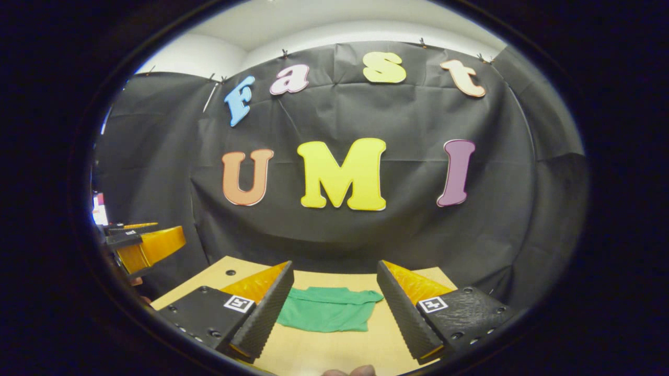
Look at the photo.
> what is distance of point (x=210, y=181) to the camera
Reply in plain English.
The depth at point (x=210, y=181) is 71.3cm.
> Say the depth of point (x=310, y=225). Reply in plain English.
Measured from the camera, point (x=310, y=225) is 68.8cm away.
> please estimate depth for point (x=289, y=116)
Reply in plain English.
The range from the camera to point (x=289, y=116) is 65.4cm.
> Which object has the greater depth, point (x=439, y=82) or point (x=254, y=255)? Reply in plain English.
Of point (x=439, y=82) and point (x=254, y=255), the one sitting further away is point (x=254, y=255).
